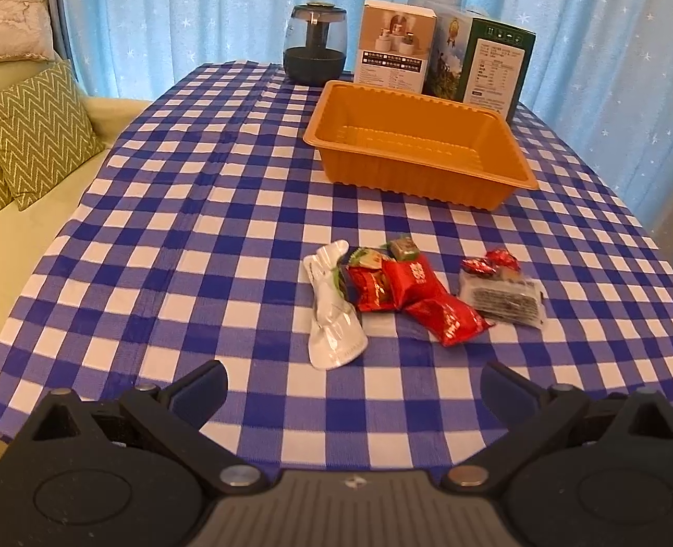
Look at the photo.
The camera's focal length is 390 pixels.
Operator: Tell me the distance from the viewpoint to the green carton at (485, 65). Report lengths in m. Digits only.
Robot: 0.558
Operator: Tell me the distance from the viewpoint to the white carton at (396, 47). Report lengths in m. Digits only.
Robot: 0.618
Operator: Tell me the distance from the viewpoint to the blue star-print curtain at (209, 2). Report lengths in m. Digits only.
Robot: 0.879
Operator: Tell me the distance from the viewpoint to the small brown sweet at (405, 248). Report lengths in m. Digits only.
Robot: 0.364
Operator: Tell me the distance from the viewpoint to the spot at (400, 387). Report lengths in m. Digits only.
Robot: 0.276
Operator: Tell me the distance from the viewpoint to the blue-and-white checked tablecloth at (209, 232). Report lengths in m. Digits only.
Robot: 0.374
